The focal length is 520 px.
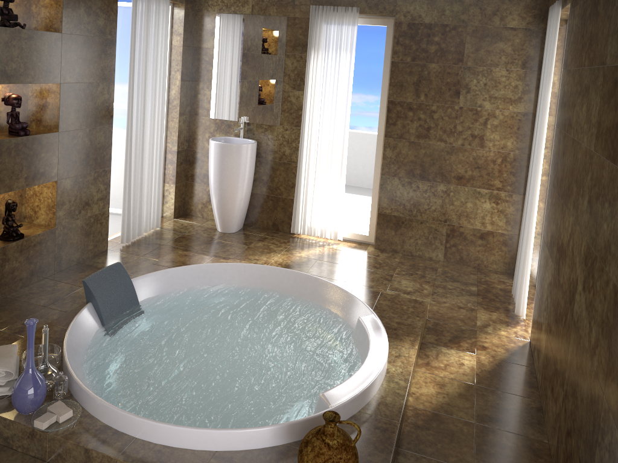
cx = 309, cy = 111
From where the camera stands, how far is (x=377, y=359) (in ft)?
8.85

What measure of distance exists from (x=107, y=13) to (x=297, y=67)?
1.79 meters

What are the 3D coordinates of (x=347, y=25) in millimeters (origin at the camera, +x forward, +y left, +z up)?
(4886, -359, 807)

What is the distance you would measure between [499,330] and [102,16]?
3.71 m

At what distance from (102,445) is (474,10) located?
13.1 feet

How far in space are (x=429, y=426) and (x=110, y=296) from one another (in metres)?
1.95

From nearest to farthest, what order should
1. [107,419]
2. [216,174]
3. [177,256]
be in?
1. [107,419]
2. [177,256]
3. [216,174]

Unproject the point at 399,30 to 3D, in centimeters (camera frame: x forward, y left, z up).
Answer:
(474, -83, 74)

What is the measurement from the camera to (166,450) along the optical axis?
2086 millimetres

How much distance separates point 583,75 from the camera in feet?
8.46

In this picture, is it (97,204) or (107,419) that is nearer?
(107,419)

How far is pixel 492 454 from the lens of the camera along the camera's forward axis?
2.37m

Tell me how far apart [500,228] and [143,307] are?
302 cm

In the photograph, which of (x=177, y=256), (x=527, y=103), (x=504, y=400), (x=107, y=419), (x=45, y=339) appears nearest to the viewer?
(x=107, y=419)

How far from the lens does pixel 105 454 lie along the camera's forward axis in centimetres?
204

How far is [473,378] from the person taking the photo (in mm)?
2954

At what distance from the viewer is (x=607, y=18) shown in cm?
219

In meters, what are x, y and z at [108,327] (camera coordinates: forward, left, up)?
(3.04, 1.17, -1.26)

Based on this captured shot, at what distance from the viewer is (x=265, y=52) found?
5.16m

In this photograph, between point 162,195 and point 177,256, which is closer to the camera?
point 177,256

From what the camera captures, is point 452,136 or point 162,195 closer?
point 452,136

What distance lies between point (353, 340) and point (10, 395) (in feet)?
5.86

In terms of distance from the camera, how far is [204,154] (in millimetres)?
5455
